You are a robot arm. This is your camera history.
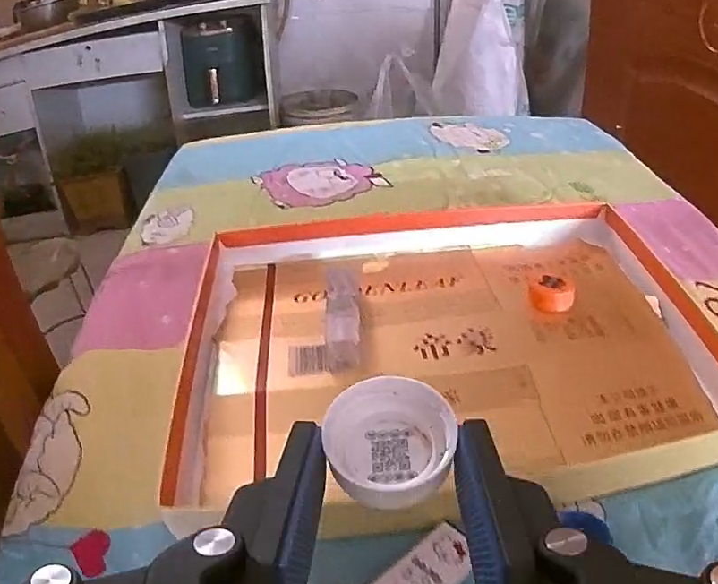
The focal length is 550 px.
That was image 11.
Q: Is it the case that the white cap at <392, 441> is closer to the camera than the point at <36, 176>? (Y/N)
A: Y
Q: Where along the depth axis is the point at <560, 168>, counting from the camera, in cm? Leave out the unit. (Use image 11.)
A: 53.2
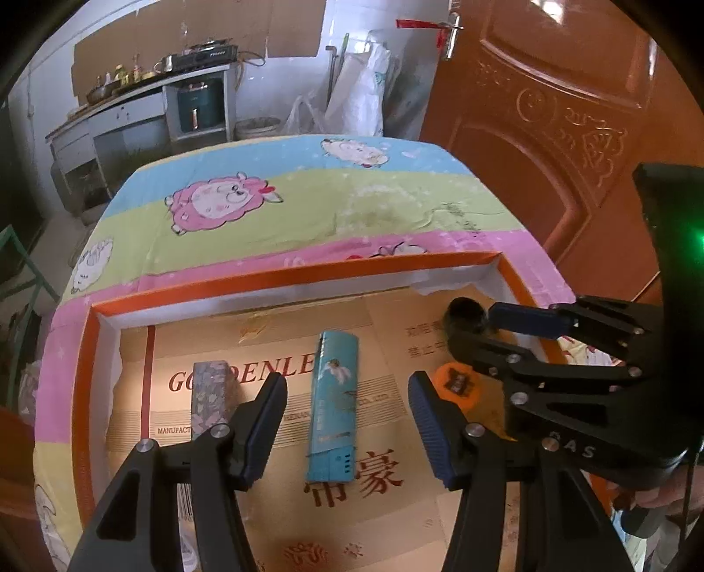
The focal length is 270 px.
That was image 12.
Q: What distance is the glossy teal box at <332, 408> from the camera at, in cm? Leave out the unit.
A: 12.2
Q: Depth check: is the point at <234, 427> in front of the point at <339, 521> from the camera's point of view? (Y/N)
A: Y
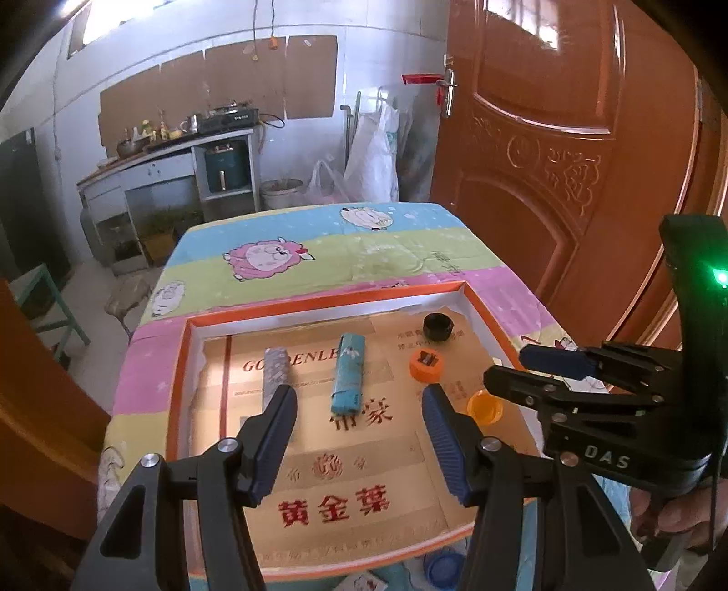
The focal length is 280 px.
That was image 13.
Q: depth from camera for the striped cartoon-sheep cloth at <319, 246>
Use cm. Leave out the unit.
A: 39.8
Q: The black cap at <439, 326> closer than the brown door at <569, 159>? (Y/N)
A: Y
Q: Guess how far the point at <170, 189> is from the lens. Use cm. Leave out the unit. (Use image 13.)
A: 136.9
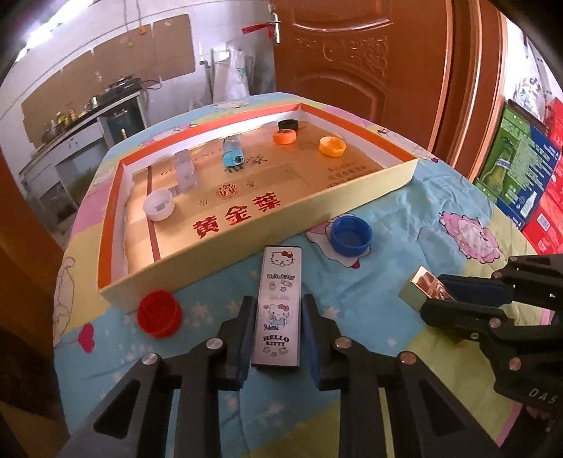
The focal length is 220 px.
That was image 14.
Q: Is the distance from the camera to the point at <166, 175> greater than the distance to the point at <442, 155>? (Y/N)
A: N
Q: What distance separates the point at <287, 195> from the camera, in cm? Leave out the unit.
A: 18.8
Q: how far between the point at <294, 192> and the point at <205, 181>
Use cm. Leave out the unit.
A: 9.1
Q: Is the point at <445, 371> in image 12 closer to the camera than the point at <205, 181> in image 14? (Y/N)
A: Y
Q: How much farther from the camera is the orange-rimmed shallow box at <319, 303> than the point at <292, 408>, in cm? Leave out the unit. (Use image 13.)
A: 15.5
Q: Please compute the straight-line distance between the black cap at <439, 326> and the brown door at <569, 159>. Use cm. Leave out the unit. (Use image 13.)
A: 52.1
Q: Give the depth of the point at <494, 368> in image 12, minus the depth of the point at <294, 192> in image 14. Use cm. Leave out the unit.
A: -7.5
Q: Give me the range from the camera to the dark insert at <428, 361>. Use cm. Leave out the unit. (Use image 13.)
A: 23.2
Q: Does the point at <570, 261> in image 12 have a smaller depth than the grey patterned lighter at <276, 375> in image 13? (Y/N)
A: N
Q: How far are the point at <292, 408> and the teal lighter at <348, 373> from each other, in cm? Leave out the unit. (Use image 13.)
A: 11.3
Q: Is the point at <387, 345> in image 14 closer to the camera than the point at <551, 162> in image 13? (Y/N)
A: Y
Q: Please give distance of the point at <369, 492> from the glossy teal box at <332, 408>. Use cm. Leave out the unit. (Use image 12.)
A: 4.7
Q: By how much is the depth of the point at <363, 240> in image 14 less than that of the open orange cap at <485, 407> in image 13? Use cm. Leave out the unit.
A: 5.7
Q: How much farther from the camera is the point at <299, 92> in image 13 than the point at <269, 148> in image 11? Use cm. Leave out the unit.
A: 75.6
